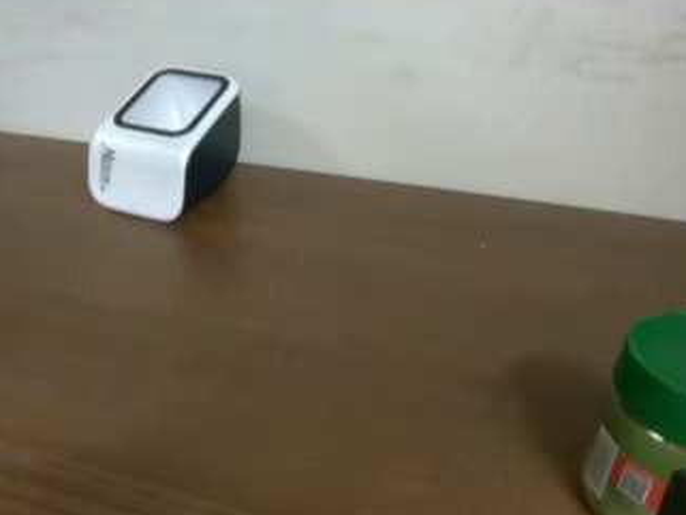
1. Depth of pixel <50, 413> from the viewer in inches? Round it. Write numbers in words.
Fourteen inches.
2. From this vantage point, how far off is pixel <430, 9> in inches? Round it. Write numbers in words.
Twenty-two inches.
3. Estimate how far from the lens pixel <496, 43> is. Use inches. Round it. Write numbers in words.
Twenty-two inches.
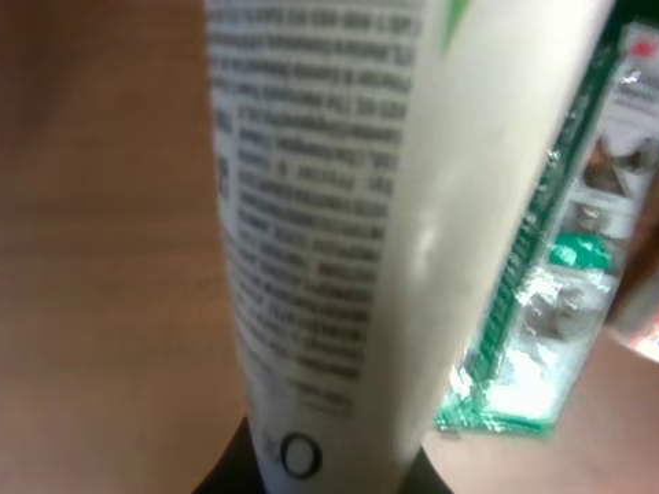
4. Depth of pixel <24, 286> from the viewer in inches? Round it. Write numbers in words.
Nine inches.
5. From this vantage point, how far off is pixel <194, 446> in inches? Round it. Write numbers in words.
Eleven inches.
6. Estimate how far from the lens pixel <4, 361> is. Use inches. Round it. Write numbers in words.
Ten inches.
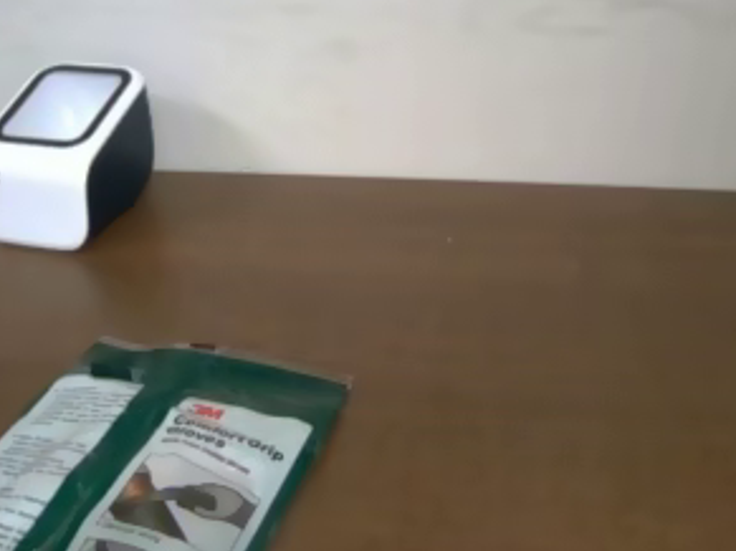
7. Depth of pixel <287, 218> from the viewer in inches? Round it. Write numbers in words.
Twenty-three inches.
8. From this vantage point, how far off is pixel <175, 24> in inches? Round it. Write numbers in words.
Twenty-three inches.
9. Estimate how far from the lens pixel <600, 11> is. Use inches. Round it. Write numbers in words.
Twenty-two inches.
